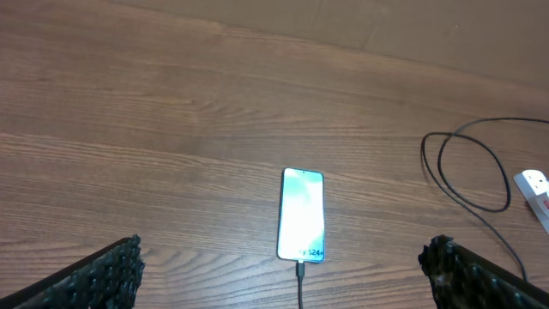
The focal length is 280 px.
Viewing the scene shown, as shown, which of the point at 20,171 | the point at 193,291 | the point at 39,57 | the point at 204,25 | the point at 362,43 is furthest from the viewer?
the point at 362,43

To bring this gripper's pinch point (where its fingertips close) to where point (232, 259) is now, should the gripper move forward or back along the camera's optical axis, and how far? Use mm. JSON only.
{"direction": "forward", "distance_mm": 325}

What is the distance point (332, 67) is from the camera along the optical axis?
0.679 m

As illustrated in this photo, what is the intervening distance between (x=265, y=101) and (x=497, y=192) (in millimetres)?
531

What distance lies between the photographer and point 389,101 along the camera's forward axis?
66.0 centimetres

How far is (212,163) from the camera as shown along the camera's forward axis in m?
0.490

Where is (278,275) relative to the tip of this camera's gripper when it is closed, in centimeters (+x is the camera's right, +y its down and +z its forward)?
(0.5, 14.8, 32.7)

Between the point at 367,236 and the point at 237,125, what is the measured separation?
0.311 metres

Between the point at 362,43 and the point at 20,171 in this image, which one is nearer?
the point at 20,171

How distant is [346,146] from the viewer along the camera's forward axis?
1.864 ft

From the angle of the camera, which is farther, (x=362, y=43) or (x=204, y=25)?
(x=362, y=43)

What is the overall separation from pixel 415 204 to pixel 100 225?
542mm

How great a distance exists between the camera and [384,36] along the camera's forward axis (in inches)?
27.81

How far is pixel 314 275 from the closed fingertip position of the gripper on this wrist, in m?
0.376

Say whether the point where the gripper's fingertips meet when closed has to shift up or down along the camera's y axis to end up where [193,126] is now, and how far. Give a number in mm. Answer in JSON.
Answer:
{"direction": "up", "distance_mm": 87}

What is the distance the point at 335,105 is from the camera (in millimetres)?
619

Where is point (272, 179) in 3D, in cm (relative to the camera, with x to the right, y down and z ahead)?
(-0.5, 4.4, 49.8)

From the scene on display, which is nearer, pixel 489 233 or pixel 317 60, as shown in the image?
pixel 489 233

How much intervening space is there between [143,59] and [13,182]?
31.1cm

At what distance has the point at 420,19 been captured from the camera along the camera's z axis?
66.5 centimetres

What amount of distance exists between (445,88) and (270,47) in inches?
18.58

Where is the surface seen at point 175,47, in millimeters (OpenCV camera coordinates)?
(-219, -235, 606)

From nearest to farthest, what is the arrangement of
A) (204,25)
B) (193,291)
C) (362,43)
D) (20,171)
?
(193,291) < (20,171) < (204,25) < (362,43)

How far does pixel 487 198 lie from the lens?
0.576m

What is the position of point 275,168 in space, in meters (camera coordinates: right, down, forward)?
(0.001, 0.025, 0.511)

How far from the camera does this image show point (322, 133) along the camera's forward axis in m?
0.572

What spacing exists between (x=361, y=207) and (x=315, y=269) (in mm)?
145
